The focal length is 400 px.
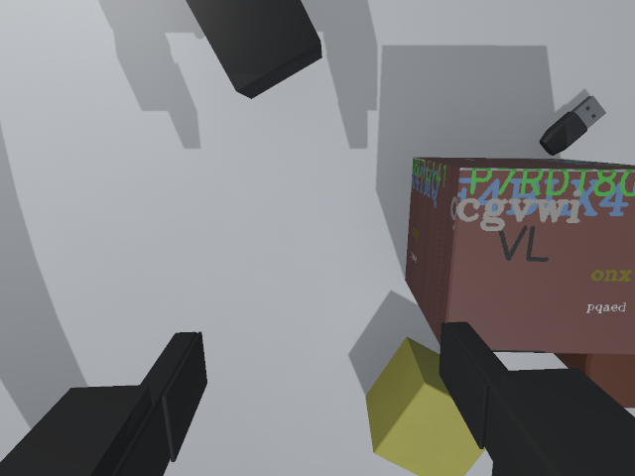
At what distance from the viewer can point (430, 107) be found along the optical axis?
0.711 feet

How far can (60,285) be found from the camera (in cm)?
24.8

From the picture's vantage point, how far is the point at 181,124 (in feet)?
0.730

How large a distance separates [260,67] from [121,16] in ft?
0.302

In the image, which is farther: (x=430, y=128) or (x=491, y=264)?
(x=430, y=128)

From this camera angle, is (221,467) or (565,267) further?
(221,467)

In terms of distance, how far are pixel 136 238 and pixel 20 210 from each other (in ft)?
0.228

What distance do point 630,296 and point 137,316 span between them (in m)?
0.254

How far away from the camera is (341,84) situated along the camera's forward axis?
0.215 metres

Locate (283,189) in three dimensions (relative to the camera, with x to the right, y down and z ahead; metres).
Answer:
(-0.020, -0.028, 0.230)

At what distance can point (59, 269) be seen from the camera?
0.245 metres

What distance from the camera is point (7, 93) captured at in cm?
22.1

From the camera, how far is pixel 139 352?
25.8 centimetres

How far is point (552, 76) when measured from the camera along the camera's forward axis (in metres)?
0.211

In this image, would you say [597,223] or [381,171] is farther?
[381,171]

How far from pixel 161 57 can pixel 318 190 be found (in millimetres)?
111

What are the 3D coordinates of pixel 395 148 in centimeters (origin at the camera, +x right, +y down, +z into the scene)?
(4.3, -5.0, 22.2)

